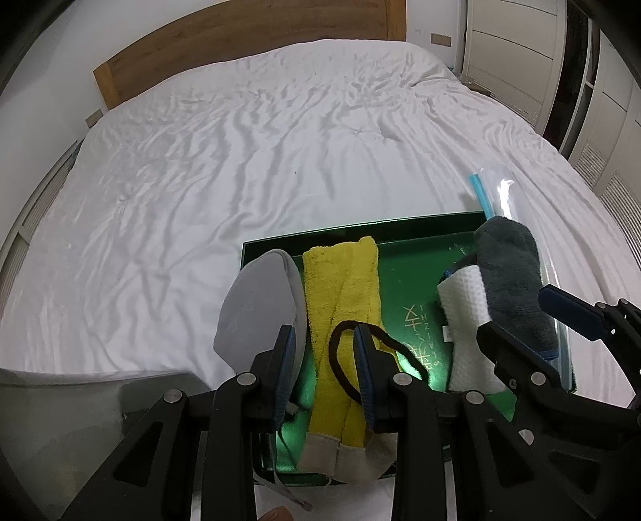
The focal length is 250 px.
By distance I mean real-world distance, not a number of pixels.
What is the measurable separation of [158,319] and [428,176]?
0.358 meters

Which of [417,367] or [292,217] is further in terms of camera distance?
[292,217]

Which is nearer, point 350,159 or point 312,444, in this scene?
point 312,444

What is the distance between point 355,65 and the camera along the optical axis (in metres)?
0.593

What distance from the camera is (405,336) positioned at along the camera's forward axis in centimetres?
18.9

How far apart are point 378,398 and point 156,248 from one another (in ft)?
0.973

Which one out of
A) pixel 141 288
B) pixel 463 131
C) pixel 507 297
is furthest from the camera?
pixel 463 131

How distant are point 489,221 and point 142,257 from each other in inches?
14.70

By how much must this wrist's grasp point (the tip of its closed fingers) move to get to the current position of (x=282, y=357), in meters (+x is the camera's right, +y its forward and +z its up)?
(-0.016, -0.038, 0.000)

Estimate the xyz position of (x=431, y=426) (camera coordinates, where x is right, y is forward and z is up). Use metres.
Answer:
(0.030, 0.053, -0.043)

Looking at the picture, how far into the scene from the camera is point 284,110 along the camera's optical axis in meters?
0.448

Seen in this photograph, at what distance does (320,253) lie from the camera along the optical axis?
0.210m

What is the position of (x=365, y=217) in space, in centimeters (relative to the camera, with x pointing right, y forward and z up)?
(4.5, 25.3, 5.6)

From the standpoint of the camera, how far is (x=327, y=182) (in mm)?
285

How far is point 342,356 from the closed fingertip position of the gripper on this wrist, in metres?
0.036

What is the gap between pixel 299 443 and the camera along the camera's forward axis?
0.494 ft

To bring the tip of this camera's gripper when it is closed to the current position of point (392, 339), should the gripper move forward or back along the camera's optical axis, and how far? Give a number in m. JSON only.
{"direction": "forward", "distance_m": 0.045}

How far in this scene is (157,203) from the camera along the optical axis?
0.304m

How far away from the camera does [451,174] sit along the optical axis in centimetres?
28.4

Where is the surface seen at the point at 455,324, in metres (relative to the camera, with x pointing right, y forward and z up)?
(0.101, 0.165, -0.041)

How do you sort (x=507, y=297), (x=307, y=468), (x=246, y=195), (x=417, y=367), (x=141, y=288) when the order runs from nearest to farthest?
(x=307, y=468), (x=507, y=297), (x=417, y=367), (x=141, y=288), (x=246, y=195)

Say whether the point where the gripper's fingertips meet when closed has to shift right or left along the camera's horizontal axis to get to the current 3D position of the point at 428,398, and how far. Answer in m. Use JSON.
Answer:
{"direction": "right", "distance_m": 0.033}

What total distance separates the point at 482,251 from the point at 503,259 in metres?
0.018

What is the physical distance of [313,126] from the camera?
37.8cm

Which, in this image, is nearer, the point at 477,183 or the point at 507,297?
the point at 507,297

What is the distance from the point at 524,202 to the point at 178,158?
55.6 centimetres

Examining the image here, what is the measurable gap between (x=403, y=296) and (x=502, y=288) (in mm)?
91
